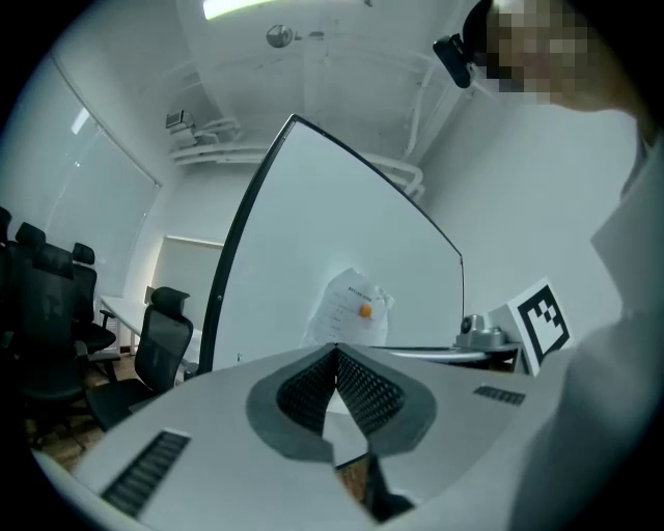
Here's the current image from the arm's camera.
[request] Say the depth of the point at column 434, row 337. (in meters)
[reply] 0.51 m.
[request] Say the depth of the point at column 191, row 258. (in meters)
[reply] 1.57 m.
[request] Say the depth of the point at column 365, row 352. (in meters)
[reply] 0.10 m.
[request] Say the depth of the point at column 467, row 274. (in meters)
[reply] 1.10 m.
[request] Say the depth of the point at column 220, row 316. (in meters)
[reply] 0.19 m.
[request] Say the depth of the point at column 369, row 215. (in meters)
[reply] 0.39 m.
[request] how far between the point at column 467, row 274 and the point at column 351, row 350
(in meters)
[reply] 1.52 m.
